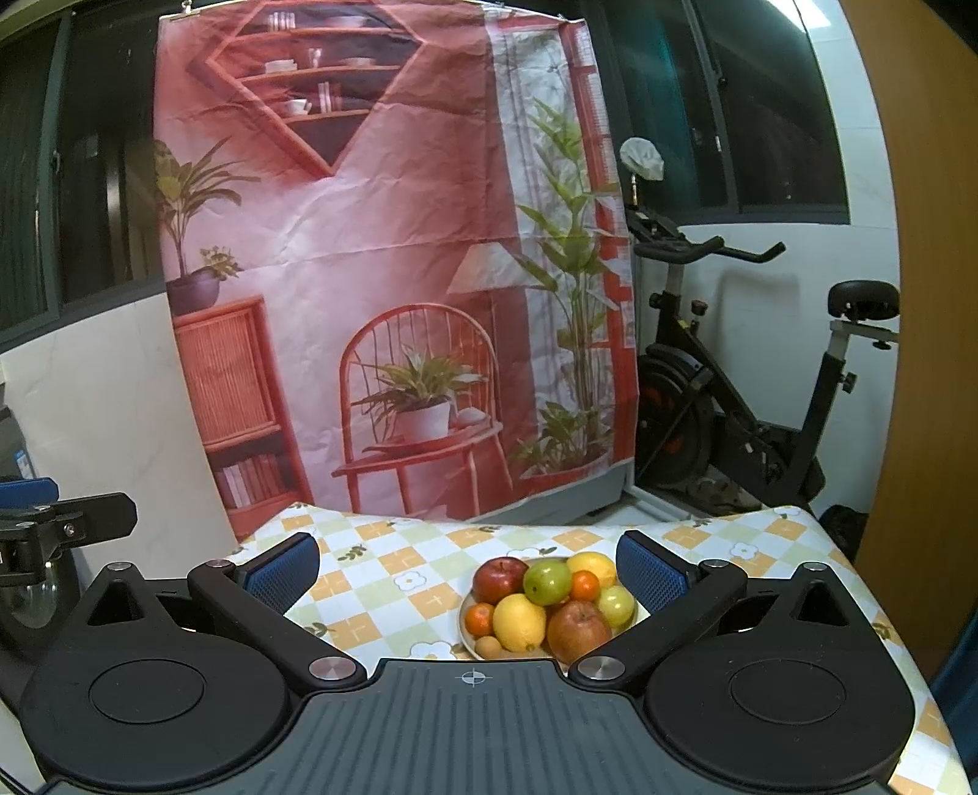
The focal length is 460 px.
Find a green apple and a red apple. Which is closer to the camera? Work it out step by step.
Green apple: at (548, 578), depth ≈ 42.9 cm
Red apple: at (497, 578), depth ≈ 48.0 cm
Comparison: 42.9 < 48.0
Closer to the camera: green apple
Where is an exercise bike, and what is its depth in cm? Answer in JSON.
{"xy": [697, 423], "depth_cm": 132.3}
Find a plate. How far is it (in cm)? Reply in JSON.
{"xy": [470, 600], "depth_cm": 50.0}
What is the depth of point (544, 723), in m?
0.047
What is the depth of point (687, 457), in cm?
140.1
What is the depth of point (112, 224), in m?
1.029
